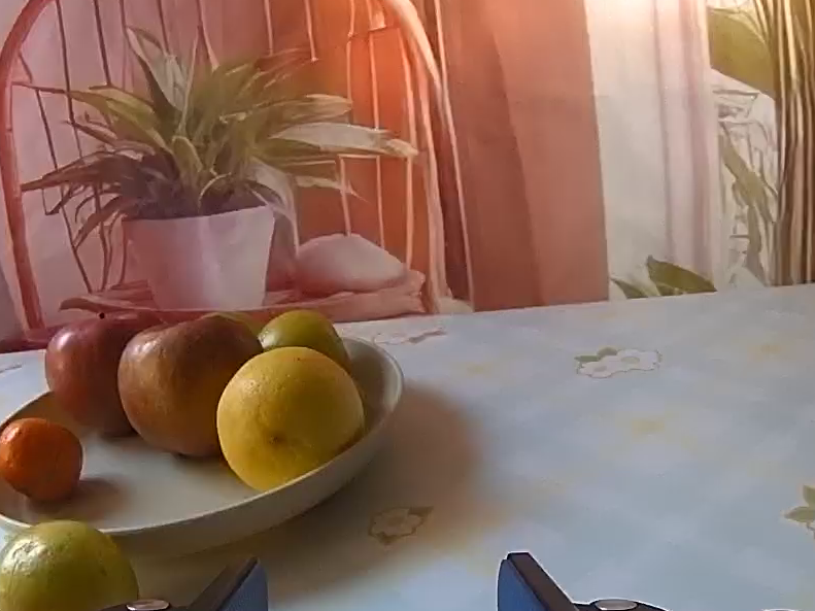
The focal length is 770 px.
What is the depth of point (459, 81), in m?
0.545
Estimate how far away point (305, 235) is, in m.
0.612
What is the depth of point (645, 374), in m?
0.365
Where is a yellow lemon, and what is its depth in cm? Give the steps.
Location: (289, 410)
Edge pixels: (220, 445), (352, 379)
Apparent span = √((352 − 220)² + (445 − 379)²) = 148 px
Physical span ≈ 5.6 cm
Distance from the camera = focal length × physical span ÷ apparent span = 770 × 5.6 ÷ 148 = 29.1 cm
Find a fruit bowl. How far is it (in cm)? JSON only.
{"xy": [145, 495], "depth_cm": 31.7}
